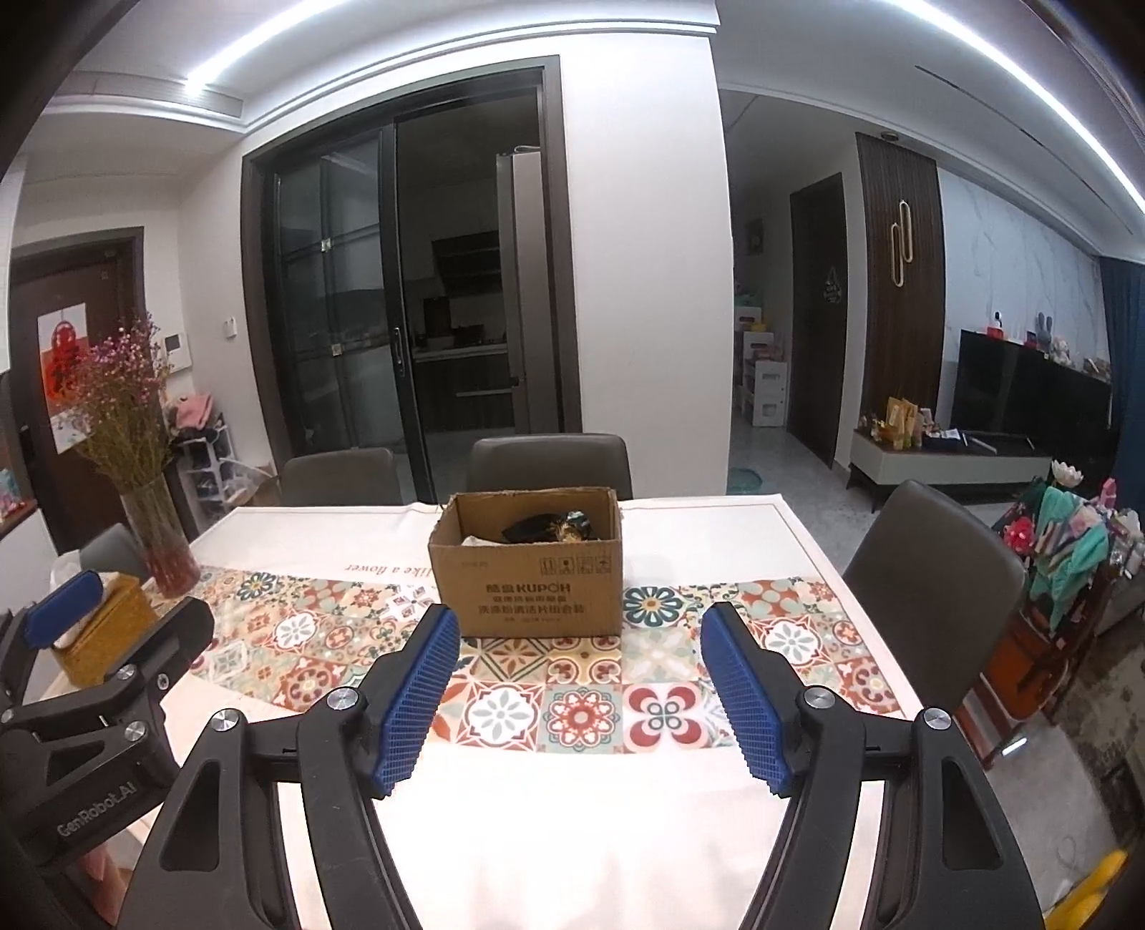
| width of the brown cardboard box near (530, 589) in scene | 22.4 centimetres |
| sensor-to-brown cardboard box near (530, 589) distance | 51.6 centimetres |
